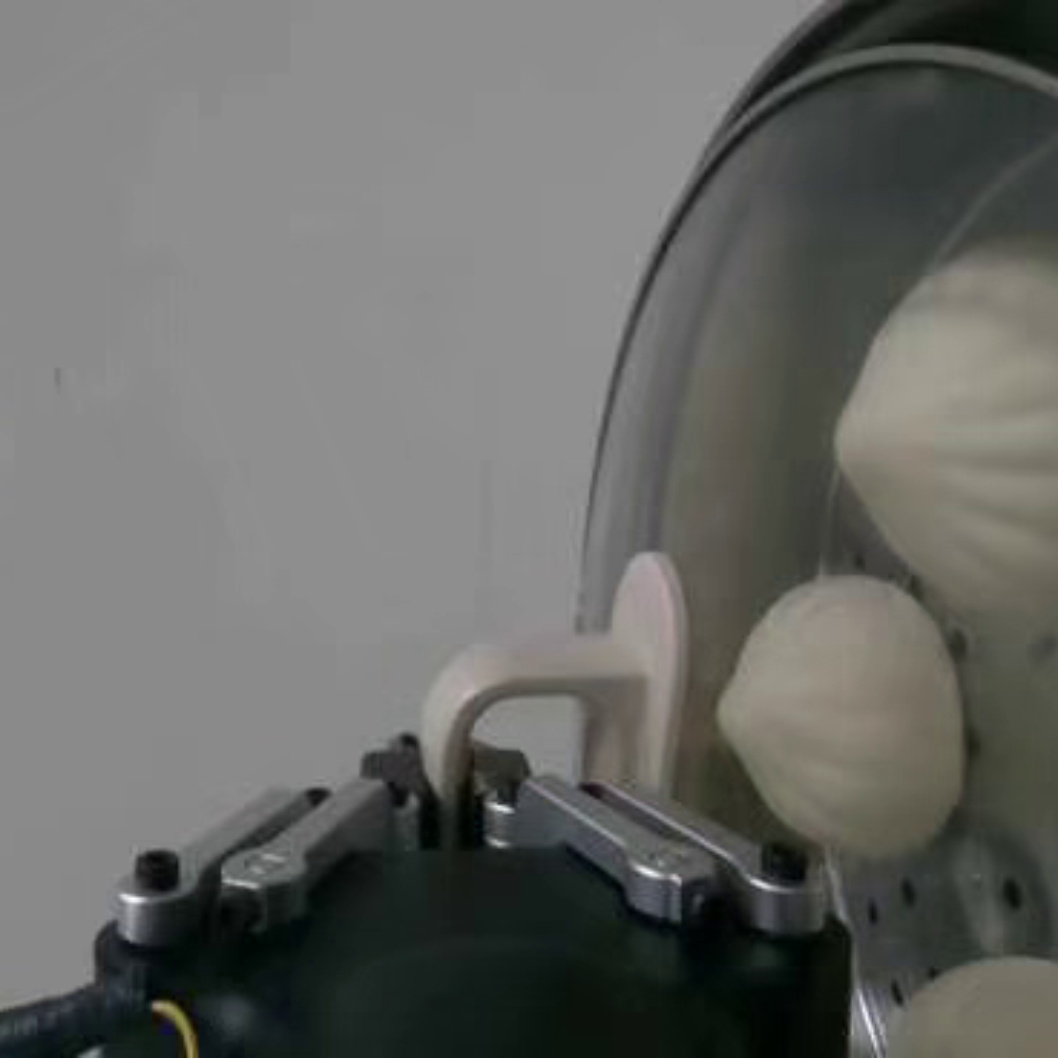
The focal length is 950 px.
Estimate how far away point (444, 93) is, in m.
0.46
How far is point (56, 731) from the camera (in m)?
0.50
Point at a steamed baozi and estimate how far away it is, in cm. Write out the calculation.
Location: (838, 717)
Opposite edges: (753, 783), (950, 658)
Size in pixels = sqrt((950 - 753)^2 + (783 - 658)^2) = 233 px
Actual size: about 6.0 cm
Distance = focal length * actual size / size in pixels = 950 * 6.0 / 233 = 24.5 cm
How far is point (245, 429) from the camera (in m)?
0.48
